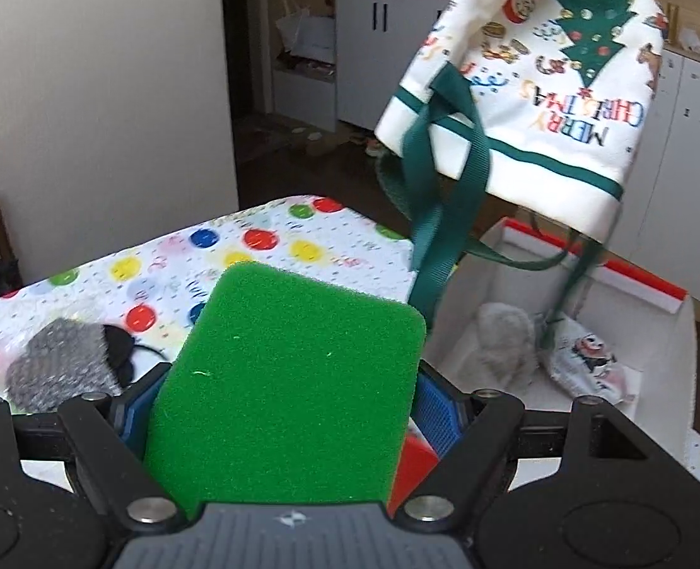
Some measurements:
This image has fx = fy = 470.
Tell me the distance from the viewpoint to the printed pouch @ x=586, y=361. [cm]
37.8 centimeters
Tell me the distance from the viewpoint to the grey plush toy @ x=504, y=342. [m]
0.395 meters
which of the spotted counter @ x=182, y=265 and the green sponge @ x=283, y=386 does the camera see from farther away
The spotted counter
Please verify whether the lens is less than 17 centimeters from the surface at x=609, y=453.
Yes
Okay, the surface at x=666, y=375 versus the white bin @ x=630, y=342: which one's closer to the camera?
The surface at x=666, y=375
